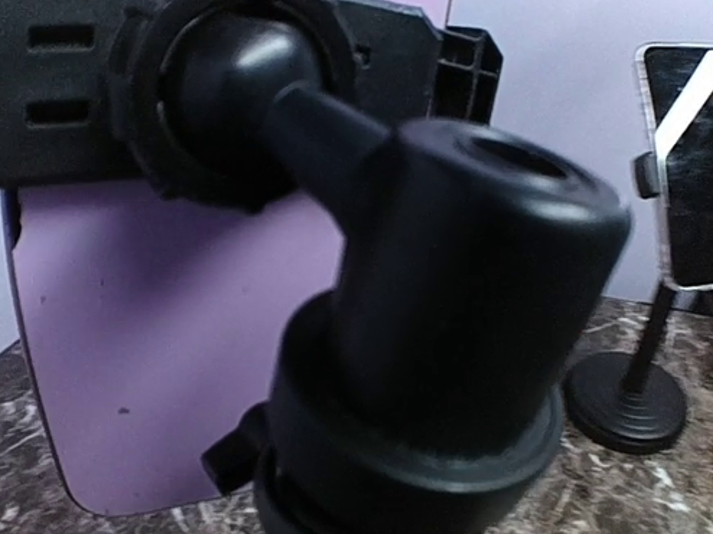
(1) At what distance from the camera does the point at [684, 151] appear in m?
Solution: Estimated at 0.237 m.
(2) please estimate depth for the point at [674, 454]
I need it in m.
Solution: Maybe 0.306 m.
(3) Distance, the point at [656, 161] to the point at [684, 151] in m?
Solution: 0.021 m or so.
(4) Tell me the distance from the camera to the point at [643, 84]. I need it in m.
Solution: Approximately 0.241 m.
